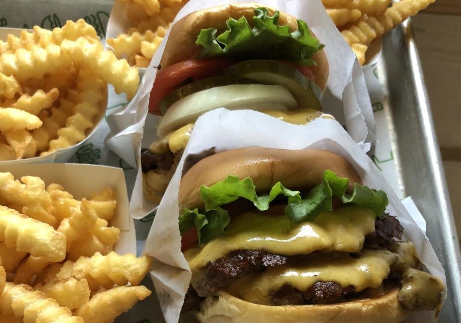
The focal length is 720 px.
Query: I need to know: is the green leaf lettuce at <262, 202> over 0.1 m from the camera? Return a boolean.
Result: True
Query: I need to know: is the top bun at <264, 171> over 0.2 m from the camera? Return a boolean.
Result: True
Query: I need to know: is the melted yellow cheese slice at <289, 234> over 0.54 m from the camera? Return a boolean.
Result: False
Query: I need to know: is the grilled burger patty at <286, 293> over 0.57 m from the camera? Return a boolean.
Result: False
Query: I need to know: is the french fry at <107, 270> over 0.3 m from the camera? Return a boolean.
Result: True
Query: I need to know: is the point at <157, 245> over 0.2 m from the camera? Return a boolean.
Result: True
